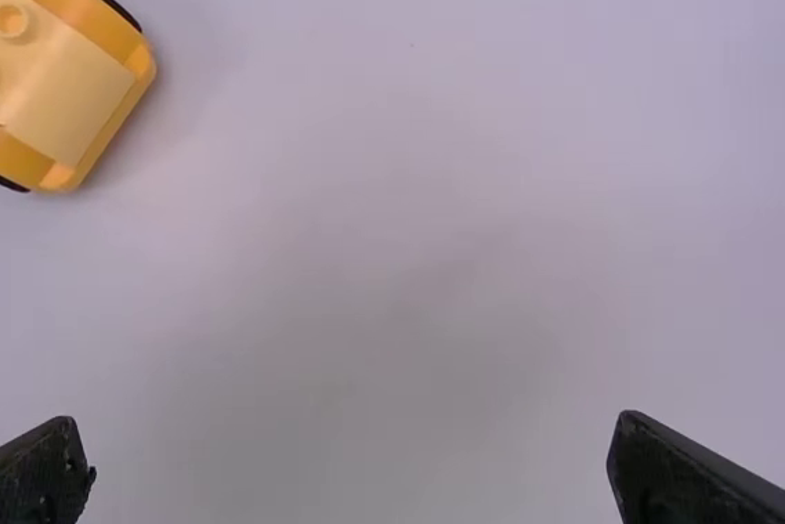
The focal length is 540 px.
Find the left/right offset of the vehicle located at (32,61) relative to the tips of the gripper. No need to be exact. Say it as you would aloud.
Eight centimetres to the left
